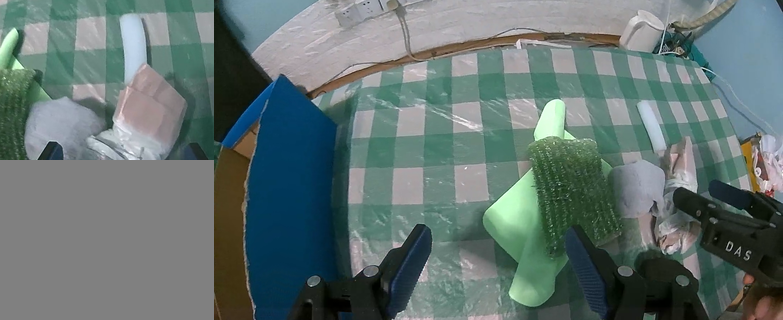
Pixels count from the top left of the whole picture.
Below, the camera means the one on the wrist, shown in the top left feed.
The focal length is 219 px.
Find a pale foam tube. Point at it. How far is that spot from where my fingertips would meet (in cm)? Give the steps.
Where the fingertips would meet: pixel (124, 151), depth ≈ 12.9 cm
Pale foam tube: pixel (136, 43), depth ≈ 18.6 cm
Ahead = object depth - fingertip depth = 18.6 - 12.9 = 5.7 cm
Right of the fingertips ≈ 1.0 cm
Down from the fingertips ≈ -7.9 cm
Straight-line distance = sqrt(ahead^2 + right^2 + down^2) = sqrt(5.7^2 + 1.0^2 + (-7.9)^2) = 9.8 cm
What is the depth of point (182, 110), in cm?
14.7
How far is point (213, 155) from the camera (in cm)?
16.1
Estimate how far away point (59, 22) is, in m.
0.209
